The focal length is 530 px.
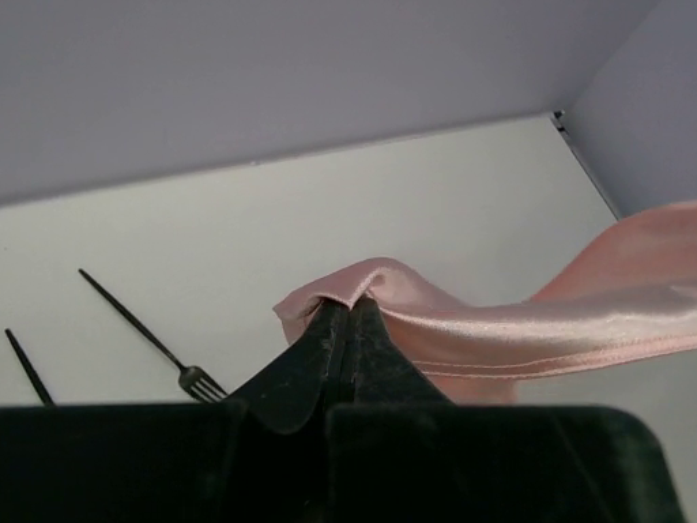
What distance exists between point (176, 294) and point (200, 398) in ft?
0.387

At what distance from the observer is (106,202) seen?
62.3 centimetres

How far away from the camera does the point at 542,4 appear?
25.08 inches

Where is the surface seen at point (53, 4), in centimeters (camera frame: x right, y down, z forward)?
(-23.4, -20.4, 42.5)

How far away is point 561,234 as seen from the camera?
765mm

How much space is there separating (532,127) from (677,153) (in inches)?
8.61

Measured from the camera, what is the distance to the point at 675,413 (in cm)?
67.2

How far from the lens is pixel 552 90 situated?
32.71 inches

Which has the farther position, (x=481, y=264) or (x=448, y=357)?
(x=481, y=264)

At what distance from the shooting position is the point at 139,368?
0.547m

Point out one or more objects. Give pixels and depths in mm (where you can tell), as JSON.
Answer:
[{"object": "cloth", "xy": [587, 308]}, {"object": "fork", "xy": [151, 338], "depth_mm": 559}]

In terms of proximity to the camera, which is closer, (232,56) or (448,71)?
(232,56)

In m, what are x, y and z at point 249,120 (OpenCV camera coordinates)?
(-0.116, -0.166, 0.630)

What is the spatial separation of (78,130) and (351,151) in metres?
0.344

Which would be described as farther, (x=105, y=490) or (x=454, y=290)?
(x=454, y=290)

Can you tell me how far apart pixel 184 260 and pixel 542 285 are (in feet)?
1.519

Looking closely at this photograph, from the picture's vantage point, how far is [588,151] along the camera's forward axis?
89.4 centimetres

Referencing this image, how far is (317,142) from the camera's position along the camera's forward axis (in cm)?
71.9
